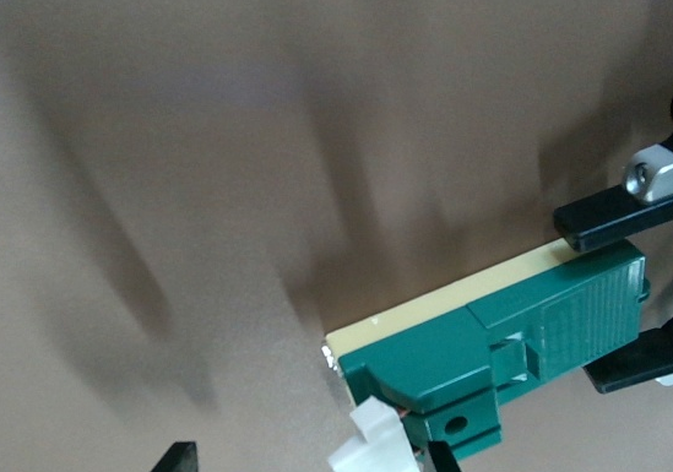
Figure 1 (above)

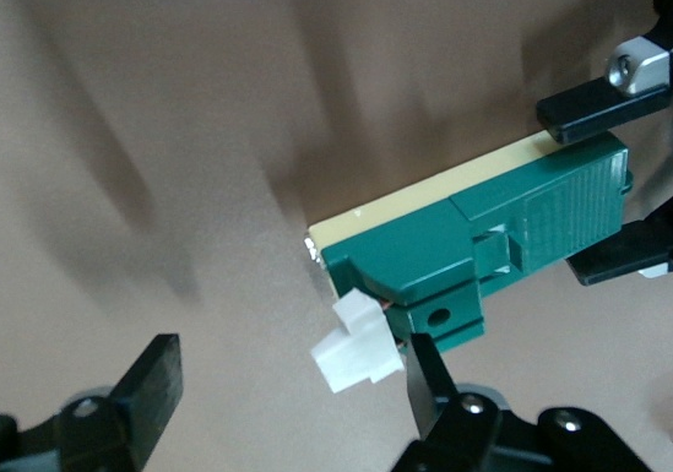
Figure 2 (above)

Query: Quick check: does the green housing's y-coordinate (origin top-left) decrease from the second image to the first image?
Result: no
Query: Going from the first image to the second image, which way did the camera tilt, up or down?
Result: down
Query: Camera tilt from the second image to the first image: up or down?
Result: up
